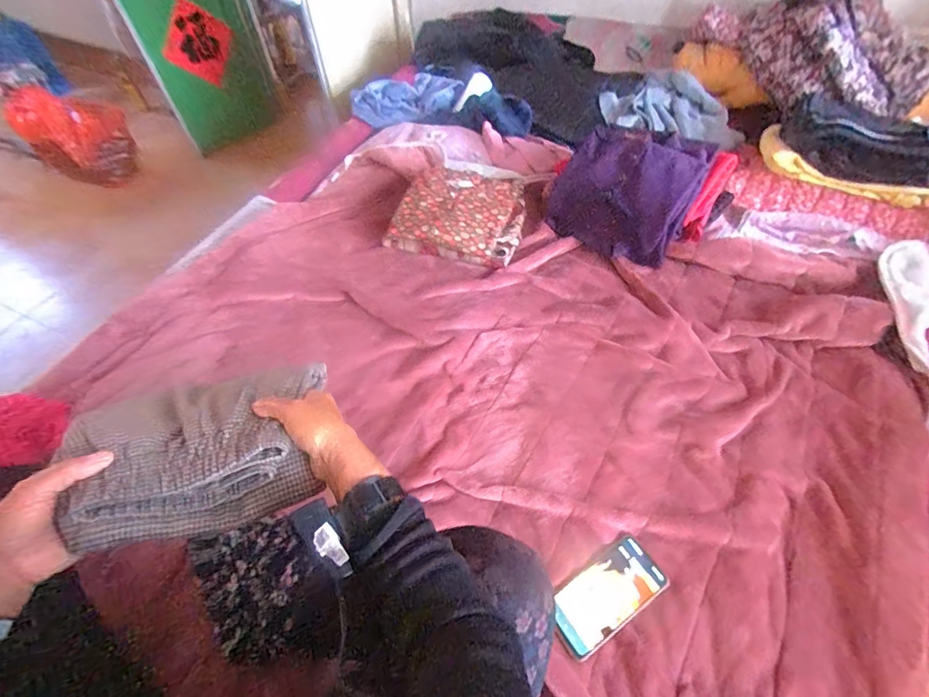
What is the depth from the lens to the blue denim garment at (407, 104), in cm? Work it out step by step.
Edges: (351, 110), (465, 85)
Physical size parallel to the image plane: about 35.4 cm
Size in pixels = sqrt((465 - 351)^2 + (110 - 85)^2) = 117 px
Focal length: about 430 px
Depth = focal length * physical size / size in pixels = 430 * 35.4 / 117 = 130.1 cm
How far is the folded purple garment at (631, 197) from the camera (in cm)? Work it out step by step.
Edges: (658, 133), (602, 256)
Physical size parallel to the image plane: about 28.7 cm
Size in pixels = sqrt((658 - 602)^2 + (256 - 133)^2) = 135 px
Depth = focal length * physical size / size in pixels = 430 * 28.7 / 135 = 91.4 cm
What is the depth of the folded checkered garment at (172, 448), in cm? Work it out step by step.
Edges: (54, 513), (309, 465)
Physical size parallel to the image plane: about 26.2 cm
Size in pixels = sqrt((309 - 54)^2 + (513 - 465)^2) = 259 px
Depth = focal length * physical size / size in pixels = 430 * 26.2 / 259 = 43.5 cm
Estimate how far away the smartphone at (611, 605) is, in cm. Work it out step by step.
Edges: (560, 637), (650, 557)
Physical size parallel to the image plane: about 16.2 cm
Size in pixels = sqrt((650 - 560)^2 + (637 - 557)^2) = 120 px
Depth = focal length * physical size / size in pixels = 430 * 16.2 / 120 = 58.0 cm
